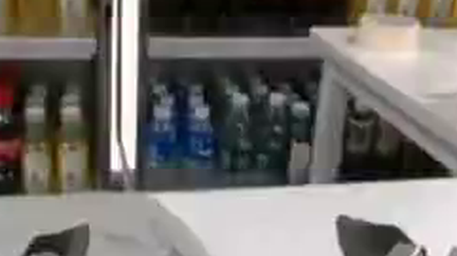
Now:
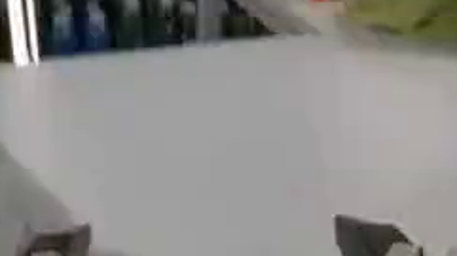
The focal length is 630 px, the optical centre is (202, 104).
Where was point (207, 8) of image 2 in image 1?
[330, 113]
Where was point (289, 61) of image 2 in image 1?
out of view
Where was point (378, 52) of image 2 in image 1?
out of view
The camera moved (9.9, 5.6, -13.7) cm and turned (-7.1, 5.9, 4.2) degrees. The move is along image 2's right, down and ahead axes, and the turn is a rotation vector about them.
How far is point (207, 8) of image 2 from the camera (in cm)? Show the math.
Same point in image 1: (330, 113)
Lens distortion: small
Corrected for the turn = (330, 113) rotated by (7.1, -5.9, -4.2) degrees = (262, 28)
Parallax in x = 262 - 207 = 55 px
Pixels from centre = 262 - 202 = 60 px
Depth = (focal length * move right - pixels from centre * move ahead) / parallax = (630 * 9.9 - 60 * (-13.7)) / 55 = (6237 - (-822)) / 55 = 7059 / 55 = 128.3 cm
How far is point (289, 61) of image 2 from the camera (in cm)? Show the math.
Same point in image 1: out of view, so can't triangulate
Estimated depth ~ 67.4 cm
